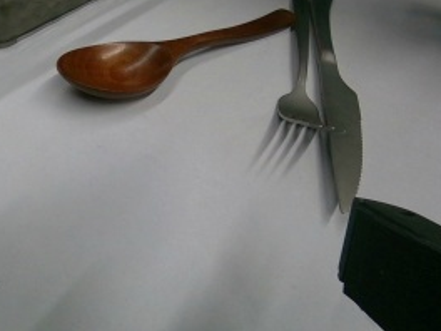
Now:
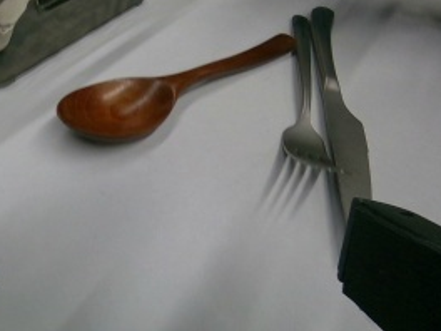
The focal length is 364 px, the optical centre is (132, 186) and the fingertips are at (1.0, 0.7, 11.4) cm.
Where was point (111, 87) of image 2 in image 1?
[109, 49]
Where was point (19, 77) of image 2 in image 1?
[21, 39]
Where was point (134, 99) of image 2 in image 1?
[132, 61]
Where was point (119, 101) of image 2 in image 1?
[118, 62]
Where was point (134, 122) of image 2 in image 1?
[132, 82]
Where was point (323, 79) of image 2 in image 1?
[320, 52]
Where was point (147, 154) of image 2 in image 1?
[145, 113]
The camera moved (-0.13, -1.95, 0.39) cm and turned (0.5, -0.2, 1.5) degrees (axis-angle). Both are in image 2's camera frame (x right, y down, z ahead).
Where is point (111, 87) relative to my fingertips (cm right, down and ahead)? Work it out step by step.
In image 1: (109, 49)
Lens distortion: small
With the camera's turn undone = (109, 49) rotated by (-0.5, 0.2, -1.5) degrees = (107, 53)
Shift in y = 53 - 87 = -34 px
Pixels from centre = 53 - 186 = -133 px
Depth = (focal length · move down - pixels from centre · move ahead) / shift = (364 · (-1.95) - (-133) · 0.39) / (-34) = (-709.8 - (-51.87)) / (-34) = -657.93 / (-34) = 19.4 cm
Right of the camera = (x - centre x) · depth / focal length = (111 - 132) · 19.4 / 364 = -1.1 cm
Down from the camera = (y - centre y) · depth / focal length = (87 - 186) · 19.4 / 364 = -5.3 cm
Offset = (right, down, depth) - fingertips = (-1.1, -5.3, 19.4) - (1.0, 0.7, 11.4) = (-2.1, -6.0, 8.0) cm
Between the fingers? no
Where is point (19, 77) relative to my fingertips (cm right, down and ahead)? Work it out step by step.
In image 1: (21, 39)
Lens distortion: small
With the camera's turn undone = (21, 39) rotated by (-0.5, 0.2, -1.5) degrees = (19, 46)
Shift in y = 46 - 77 = -31 px
Pixels from centre = 46 - 186 = -140 px
Depth = (focal length · move down - pixels from centre · move ahead) / shift = (364 · (-1.95) - (-140) · 0.39) / (-31) = (-709.8 - (-54.6)) / (-31) = -655.2 / (-31) = 21.1 cm
Right of the camera = (x - centre x) · depth / focal length = (19 - 132) · 21.1 / 364 = -6.6 cm
Down from the camera = (y - centre y) · depth / focal length = (77 - 186) · 21.1 / 364 = -6.3 cm
Offset = (right, down, depth) - fingertips = (-6.6, -6.3, 21.1) - (1.0, 0.7, 11.4) = (-7.6, -7.0, 9.7) cm
Between the fingers? no
